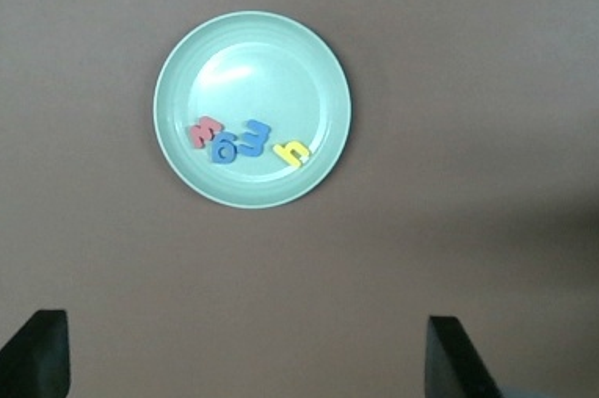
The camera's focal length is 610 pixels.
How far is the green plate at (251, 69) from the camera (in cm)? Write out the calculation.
Physical span ≈ 20.1 cm
Edge pixels: (152, 110), (352, 110)
Apparent span = 352 - 152 = 200 px
Depth = focal length * physical span / apparent span = 610 * 20.1 / 200 = 61.3 cm
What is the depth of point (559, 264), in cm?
64.1
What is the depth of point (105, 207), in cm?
65.0
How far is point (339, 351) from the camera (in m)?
0.65
